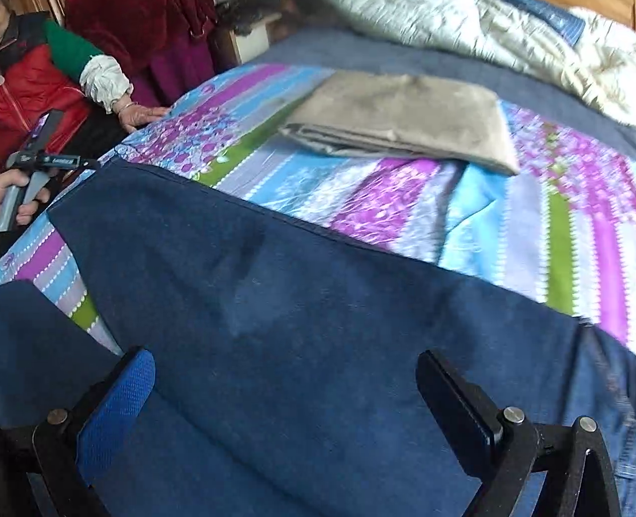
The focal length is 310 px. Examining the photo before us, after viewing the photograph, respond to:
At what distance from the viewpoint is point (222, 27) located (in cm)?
80.0

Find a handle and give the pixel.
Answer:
(32,167)

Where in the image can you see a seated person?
[12, 81]

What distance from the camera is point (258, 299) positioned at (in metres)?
0.273

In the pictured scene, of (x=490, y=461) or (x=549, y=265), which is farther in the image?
(x=549, y=265)

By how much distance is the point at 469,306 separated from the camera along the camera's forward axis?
0.253m

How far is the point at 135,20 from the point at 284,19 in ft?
1.823

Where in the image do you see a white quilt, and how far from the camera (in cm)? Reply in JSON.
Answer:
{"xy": [464, 21], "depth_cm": 60.5}

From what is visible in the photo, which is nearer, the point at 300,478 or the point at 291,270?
the point at 300,478

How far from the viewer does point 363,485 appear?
6.81 inches

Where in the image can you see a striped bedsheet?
(564, 227)

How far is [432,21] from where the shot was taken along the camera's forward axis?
2.103ft

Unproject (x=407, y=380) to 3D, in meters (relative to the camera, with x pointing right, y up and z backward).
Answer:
(0.071, -0.094, -0.220)

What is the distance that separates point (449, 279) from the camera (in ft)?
0.900

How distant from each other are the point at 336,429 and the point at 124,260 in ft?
0.961

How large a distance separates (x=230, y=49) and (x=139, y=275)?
3.020 feet

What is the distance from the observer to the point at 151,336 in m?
0.253

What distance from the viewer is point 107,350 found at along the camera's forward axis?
0.246 meters

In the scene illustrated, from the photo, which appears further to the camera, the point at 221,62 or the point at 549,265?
the point at 221,62

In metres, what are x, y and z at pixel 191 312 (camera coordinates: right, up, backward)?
(-0.117, -0.050, -0.267)

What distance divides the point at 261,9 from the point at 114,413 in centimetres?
120.2
